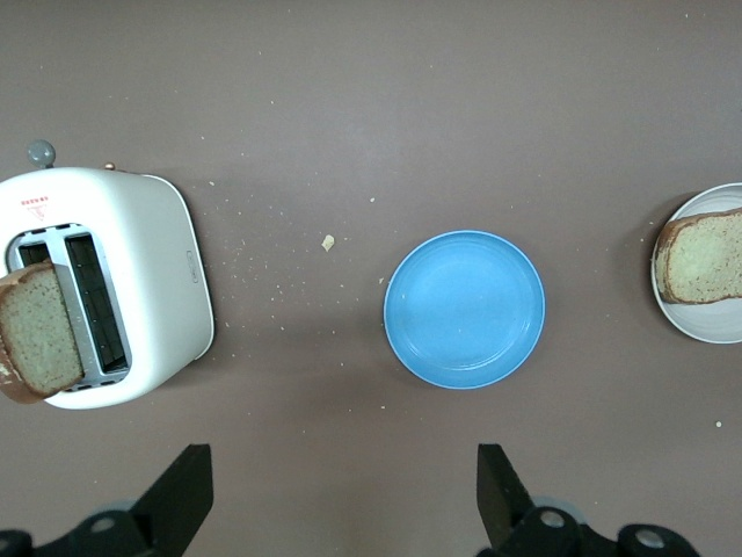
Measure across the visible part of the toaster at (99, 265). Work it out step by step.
True size ≈ 21.2 cm
Edge pixels: (77, 168), (131, 398)
Size in the image = √((131 − 77)² + (398 − 168)²) = 236 px
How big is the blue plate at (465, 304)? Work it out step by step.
True size ≈ 19.7 cm
Edge pixels: (384, 309), (544, 309)
Size in the image = 544 − 384 = 160 px
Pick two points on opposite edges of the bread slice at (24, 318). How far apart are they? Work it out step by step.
True size ≈ 10.3 cm
Edge pixels: (12, 273), (46, 396)
Size in the image = √((46 − 12)² + (396 − 273)²) = 128 px
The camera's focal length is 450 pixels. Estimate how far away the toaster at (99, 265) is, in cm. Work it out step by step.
Distance from the camera = focal length × true size ÷ size in the image = 450 × 21.2 ÷ 236 = 40.4 cm
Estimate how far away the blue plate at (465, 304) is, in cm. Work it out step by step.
Distance from the camera = focal length × true size ÷ size in the image = 450 × 19.7 ÷ 160 = 55.4 cm
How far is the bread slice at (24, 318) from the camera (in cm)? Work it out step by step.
Distance from the camera = focal length × true size ÷ size in the image = 450 × 10.3 ÷ 128 = 36.2 cm
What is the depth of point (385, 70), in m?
0.53
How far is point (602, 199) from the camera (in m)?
0.56
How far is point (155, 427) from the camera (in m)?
0.59
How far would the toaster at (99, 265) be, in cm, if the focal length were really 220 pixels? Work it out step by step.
Distance from the camera = focal length × true size ÷ size in the image = 220 × 21.2 ÷ 236 = 19.8 cm
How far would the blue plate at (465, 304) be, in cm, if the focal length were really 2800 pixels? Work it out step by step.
Distance from the camera = focal length × true size ÷ size in the image = 2800 × 19.7 ÷ 160 = 344.8 cm
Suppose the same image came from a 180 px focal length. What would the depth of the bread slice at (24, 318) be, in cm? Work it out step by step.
Distance from the camera = focal length × true size ÷ size in the image = 180 × 10.3 ÷ 128 = 14.5 cm
